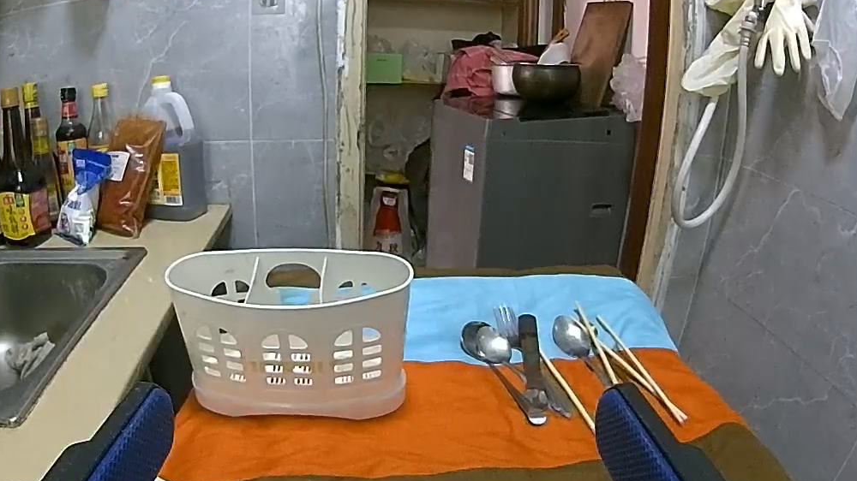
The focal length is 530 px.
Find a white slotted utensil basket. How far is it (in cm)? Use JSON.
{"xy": [288, 329], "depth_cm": 37.6}
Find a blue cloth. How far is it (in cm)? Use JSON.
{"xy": [440, 303], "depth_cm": 59.7}
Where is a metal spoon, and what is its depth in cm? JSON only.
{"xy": [497, 349], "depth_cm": 52.4}
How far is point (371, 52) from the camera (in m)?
2.17
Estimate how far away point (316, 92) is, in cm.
93.2
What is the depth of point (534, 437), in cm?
40.7
